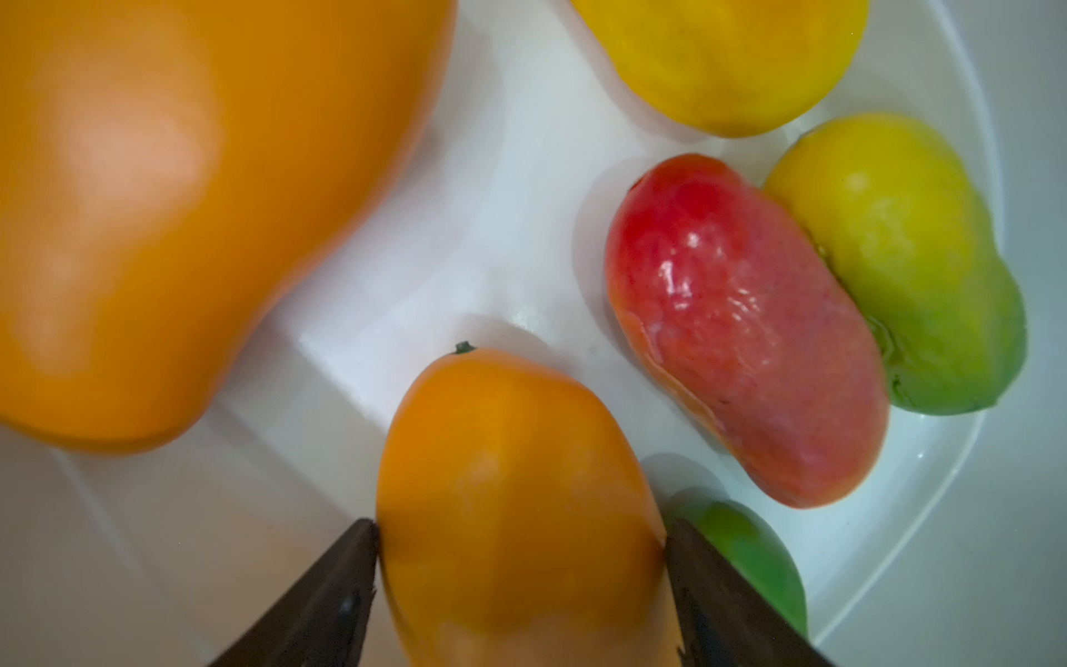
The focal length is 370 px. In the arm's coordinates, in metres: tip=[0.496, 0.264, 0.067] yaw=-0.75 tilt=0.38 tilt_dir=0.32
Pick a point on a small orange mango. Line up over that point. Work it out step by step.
Small orange mango: at (507, 451)
Spot straight below the gripper: (524, 539)
Gap right in the picture ≈ -0.005 m
Gap up in the picture ≈ 0.026 m
Picture right, in the arm's axes = (cos(yaw), sin(yaw)) = (cos(-0.75), sin(-0.75)) = (0.732, -0.682)
Picture up, in the arm's axes = (-sin(yaw), cos(yaw)) = (0.682, 0.732)
Move = gap right · picture right + gap up · picture up = -0.005 · (0.732, -0.682) + 0.026 · (0.682, 0.732) = (0.014, 0.022) m
New position = tip + move = (0.496, 0.264) + (0.014, 0.022) = (0.510, 0.286) m
Length of the move = √(0.014² + 0.022²) = 0.026 m
Lined up already (within 0.02 m)? 0.026 ≥ 0.02, so no
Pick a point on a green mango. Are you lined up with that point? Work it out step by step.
Green mango: at (751, 554)
Spot straight below the gripper: (524, 539)
Gap right in the picture ≈ 0.076 m
Gap up in the picture ≈ -0.020 m
Picture right, in the arm's axes = (cos(yaw), sin(yaw)) = (cos(-0.75), sin(-0.75)) = (0.732, -0.682)
Picture up, in the arm's axes = (-sin(yaw), cos(yaw)) = (0.682, 0.732)
Move = gap right · picture right + gap up · picture up = 0.076 · (0.732, -0.682) + (-0.020) · (0.682, 0.732) = (0.042, -0.066) m
New position = tip + move = (0.496, 0.264) + (0.042, -0.066) = (0.538, 0.198) m
Length of the move = √(0.042² + (-0.066)²) = 0.078 m
Lined up (within 0.02 m)? 0.078 ≥ 0.02, so no
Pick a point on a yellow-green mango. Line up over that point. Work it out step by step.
Yellow-green mango: at (901, 259)
Spot straight below the gripper: (524, 539)
Gap right in the picture ≈ 0.108 m
Gap up in the picture ≈ 0.066 m
Picture right, in the arm's axes = (cos(yaw), sin(yaw)) = (cos(-0.75), sin(-0.75)) = (0.732, -0.682)
Picture up, in the arm's axes = (-sin(yaw), cos(yaw)) = (0.682, 0.732)
Move = gap right · picture right + gap up · picture up = 0.108 · (0.732, -0.682) + 0.066 · (0.682, 0.732) = (0.124, -0.025) m
New position = tip + move = (0.496, 0.264) + (0.124, -0.025) = (0.620, 0.239) m
Length of the move = √(0.124² + (-0.025)²) = 0.126 m
Lined up already (within 0.02 m)? 0.126 ≥ 0.02, so no
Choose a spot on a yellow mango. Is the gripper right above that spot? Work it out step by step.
Yellow mango: at (721, 51)
Spot straight below the gripper: (524, 539)
Gap right in the picture ≈ 0.051 m
Gap up in the picture ≈ 0.114 m
Picture right, in the arm's axes = (cos(yaw), sin(yaw)) = (cos(-0.75), sin(-0.75)) = (0.732, -0.682)
Picture up, in the arm's axes = (-sin(yaw), cos(yaw)) = (0.682, 0.732)
Move = gap right · picture right + gap up · picture up = 0.051 · (0.732, -0.682) + 0.114 · (0.682, 0.732) = (0.115, 0.049) m
New position = tip + move = (0.496, 0.264) + (0.115, 0.049) = (0.611, 0.313) m
Length of the move = √(0.115² + 0.049²) = 0.125 m
Lined up (within 0.02 m)? 0.125 ≥ 0.02, so no
